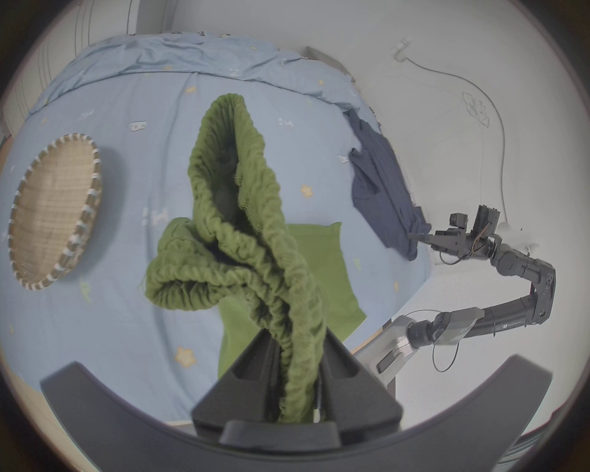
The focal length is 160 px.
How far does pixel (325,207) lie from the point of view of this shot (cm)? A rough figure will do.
Looks like 41 cm.
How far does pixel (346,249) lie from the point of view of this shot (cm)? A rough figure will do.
Looks like 41 cm.
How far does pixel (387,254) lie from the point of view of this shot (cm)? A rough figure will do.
Looks like 50 cm.
